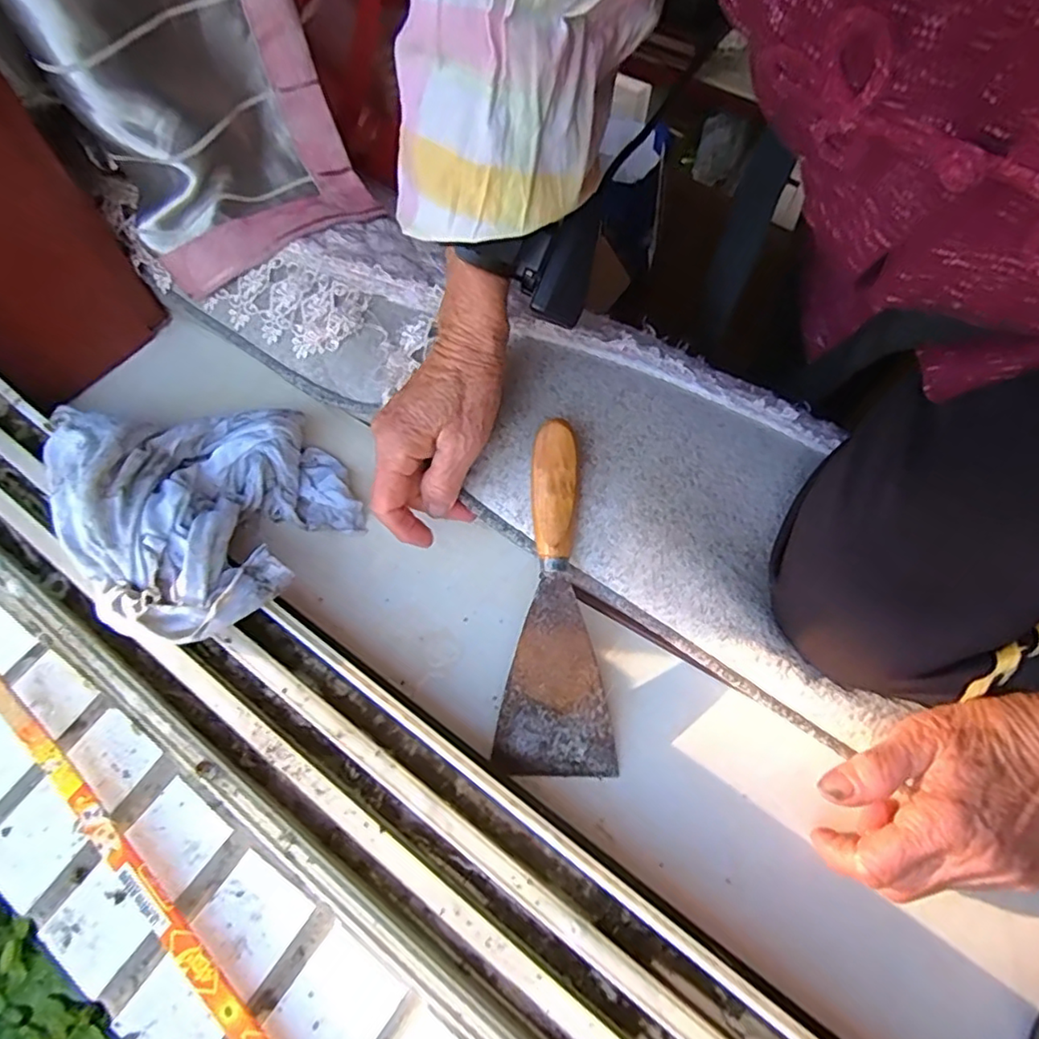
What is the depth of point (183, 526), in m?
0.36
